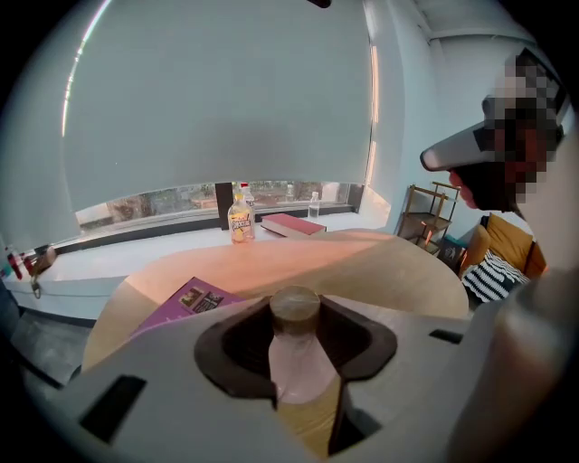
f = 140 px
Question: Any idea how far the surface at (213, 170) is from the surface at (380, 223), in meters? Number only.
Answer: 1.029

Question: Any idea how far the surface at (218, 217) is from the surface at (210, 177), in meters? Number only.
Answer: 0.234

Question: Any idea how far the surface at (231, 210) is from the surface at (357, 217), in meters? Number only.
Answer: 0.862

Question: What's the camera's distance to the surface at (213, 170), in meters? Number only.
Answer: 0.477

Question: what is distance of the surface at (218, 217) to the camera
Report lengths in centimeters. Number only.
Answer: 65.9

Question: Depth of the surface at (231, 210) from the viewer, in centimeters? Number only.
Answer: 47.0

